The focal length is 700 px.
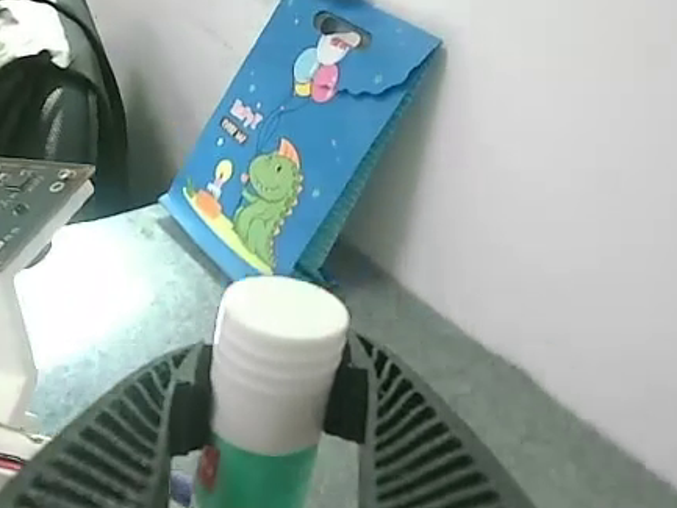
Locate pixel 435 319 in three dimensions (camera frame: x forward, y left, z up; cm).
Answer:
(61.4, -8.3, -5.6)

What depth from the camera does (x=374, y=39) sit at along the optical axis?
0.569 meters

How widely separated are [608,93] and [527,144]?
0.071m

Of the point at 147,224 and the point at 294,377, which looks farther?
the point at 147,224

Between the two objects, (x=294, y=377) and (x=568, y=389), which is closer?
(x=294, y=377)

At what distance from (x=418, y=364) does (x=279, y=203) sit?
6.97 inches

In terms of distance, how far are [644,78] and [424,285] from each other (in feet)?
0.851

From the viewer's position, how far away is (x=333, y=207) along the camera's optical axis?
57.9 cm

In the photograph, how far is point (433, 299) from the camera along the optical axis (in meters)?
0.628

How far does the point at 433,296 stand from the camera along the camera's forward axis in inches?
24.68

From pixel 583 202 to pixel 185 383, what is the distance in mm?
433

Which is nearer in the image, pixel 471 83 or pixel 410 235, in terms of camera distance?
pixel 471 83

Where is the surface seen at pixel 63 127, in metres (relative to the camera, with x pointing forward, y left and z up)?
(0.668, 0.266, 0.122)

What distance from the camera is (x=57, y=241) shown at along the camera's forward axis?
633 millimetres

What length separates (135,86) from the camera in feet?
2.955

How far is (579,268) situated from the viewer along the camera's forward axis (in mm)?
513

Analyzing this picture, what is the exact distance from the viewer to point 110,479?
8.9 cm

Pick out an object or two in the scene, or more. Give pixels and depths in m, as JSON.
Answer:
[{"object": "glue stick", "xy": [279, 329], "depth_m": 0.115}, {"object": "blue gift bag", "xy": [296, 139], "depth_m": 0.599}]
